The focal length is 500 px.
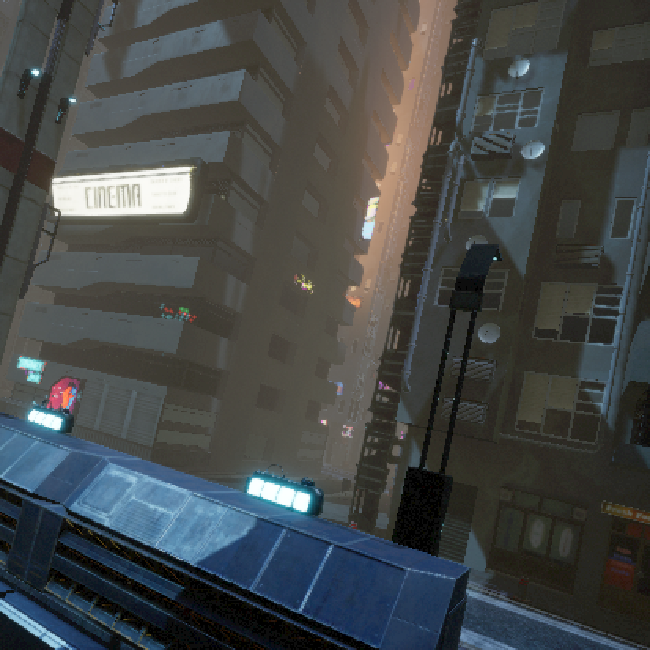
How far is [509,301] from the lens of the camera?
626 inches

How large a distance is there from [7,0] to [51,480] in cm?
4952

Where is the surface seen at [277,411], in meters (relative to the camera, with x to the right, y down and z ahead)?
(-2.95, 5.44, 30.28)

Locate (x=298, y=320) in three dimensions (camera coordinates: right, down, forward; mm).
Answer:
(-1706, -105, 30782)

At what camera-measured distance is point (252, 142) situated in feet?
86.0

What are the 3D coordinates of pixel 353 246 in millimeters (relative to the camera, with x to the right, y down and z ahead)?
(1924, -5426, 37607)

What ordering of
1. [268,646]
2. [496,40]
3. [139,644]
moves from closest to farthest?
1. [268,646]
2. [139,644]
3. [496,40]

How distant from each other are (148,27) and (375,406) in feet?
81.7

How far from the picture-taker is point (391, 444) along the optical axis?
1793 centimetres

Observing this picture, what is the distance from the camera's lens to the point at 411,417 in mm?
16103

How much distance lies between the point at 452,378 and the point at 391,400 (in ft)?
9.48

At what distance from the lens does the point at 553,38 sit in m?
17.9

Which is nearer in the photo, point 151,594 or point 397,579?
point 397,579

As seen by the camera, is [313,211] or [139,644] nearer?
[139,644]

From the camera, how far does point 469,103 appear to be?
18412 millimetres

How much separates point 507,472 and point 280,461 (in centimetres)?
1741

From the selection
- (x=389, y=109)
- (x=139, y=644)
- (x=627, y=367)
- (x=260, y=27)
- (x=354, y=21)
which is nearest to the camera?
(x=139, y=644)

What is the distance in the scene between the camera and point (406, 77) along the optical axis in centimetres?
5476

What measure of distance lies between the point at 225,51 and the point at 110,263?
11746 mm

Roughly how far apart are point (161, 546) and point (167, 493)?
2.90 feet

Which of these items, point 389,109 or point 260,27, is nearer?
point 260,27

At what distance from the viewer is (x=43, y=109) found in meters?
16.7

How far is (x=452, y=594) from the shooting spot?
5381 millimetres
